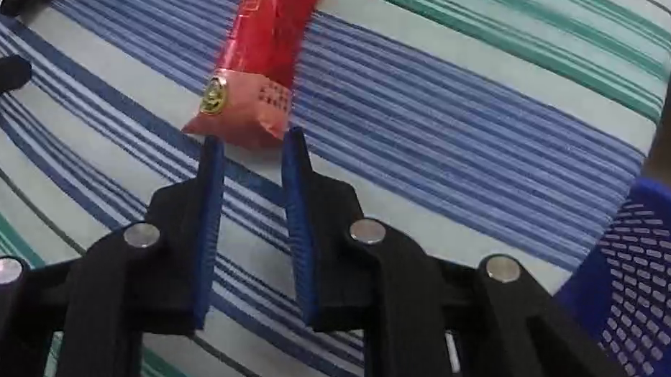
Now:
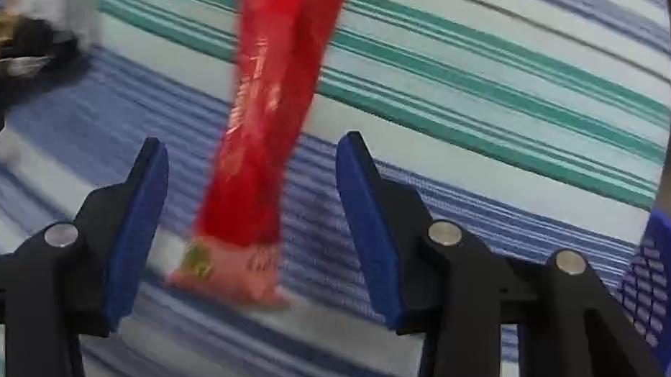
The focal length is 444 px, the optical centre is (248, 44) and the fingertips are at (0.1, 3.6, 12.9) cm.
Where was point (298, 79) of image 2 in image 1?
out of view
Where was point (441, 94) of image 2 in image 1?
out of view
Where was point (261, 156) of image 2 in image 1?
[278, 3]
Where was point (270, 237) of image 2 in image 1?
[283, 78]
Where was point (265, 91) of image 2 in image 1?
out of view
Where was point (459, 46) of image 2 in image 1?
out of view
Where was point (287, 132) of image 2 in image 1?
out of view
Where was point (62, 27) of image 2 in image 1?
out of view
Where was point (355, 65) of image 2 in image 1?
out of view
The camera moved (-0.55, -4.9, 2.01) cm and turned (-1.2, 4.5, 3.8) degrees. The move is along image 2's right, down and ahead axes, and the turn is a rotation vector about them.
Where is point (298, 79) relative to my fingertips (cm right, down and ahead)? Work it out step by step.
In image 1: out of view, so can't triangulate
Depth ≈ 13.0 cm
Right of the camera = (x - centre x) × depth / focal length = (298 - 248) × 13.0 / 444 = 1.5 cm
Down from the camera = (y - centre y) × depth / focal length = (79 - 44) × 13.0 / 444 = 1.0 cm
Offset = (right, down, depth) - fingertips = (1.5, 1.0, 13.0) - (0.1, 3.6, 12.9) = (1.4, -2.6, 0.1) cm
If I closed now, would that point be between the fingertips? no
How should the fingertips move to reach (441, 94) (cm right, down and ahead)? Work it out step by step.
In image 1: out of view, so can't triangulate
Depth ≈ 15.2 cm
Right of the camera ≈ 7.2 cm
Down from the camera ≈ 1.8 cm
Offset = (right, down, depth) - fingertips = (7.2, 1.8, 15.2) - (0.1, 3.6, 12.9) = (7.1, -1.8, 2.3) cm
If I closed now, would that point be between the fingertips? no
